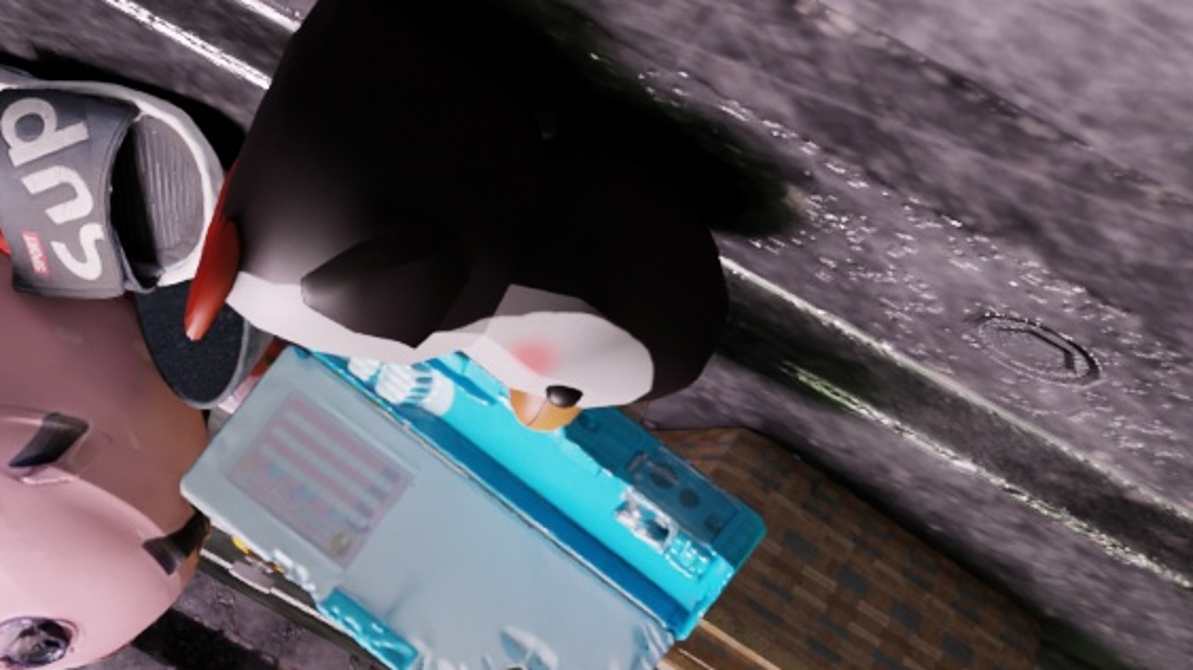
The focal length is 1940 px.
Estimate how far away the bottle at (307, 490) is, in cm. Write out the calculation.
Edges: (261, 426), (376, 525)
Actual size ≈ 8.6 cm
Size in pixels = √((376 - 261)² + (525 - 426)²) = 152 px
Distance = focal length × actual size / size in pixels = 1940 × 8.6 / 152 = 109.8 cm
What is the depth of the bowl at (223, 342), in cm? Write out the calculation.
Edges: (132, 296), (251, 382)
Actual size ≈ 7.6 cm
Size in pixels = √((251 - 132)² + (382 - 296)²) = 147 px
Distance = focal length × actual size / size in pixels = 1940 × 7.6 / 147 = 100.3 cm
